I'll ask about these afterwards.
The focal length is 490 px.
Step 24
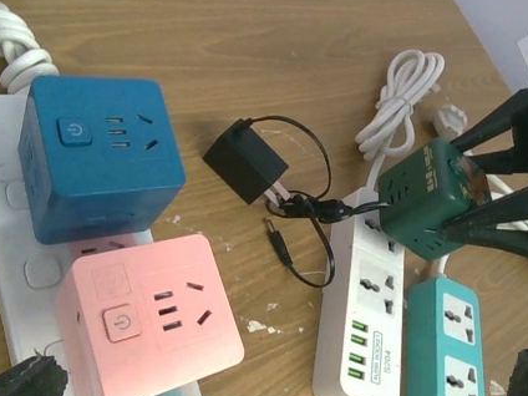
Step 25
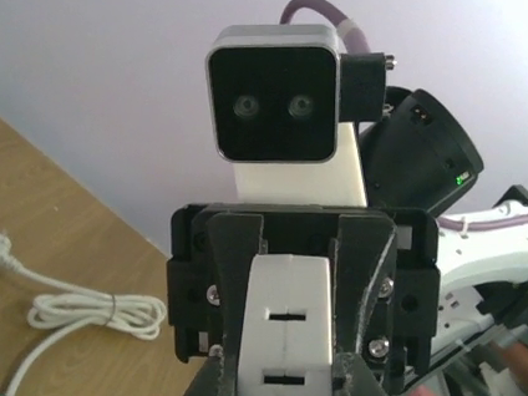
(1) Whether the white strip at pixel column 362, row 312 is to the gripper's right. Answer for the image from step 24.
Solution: Yes.
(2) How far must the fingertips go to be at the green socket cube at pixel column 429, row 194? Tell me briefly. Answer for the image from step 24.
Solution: Something like 236 mm.
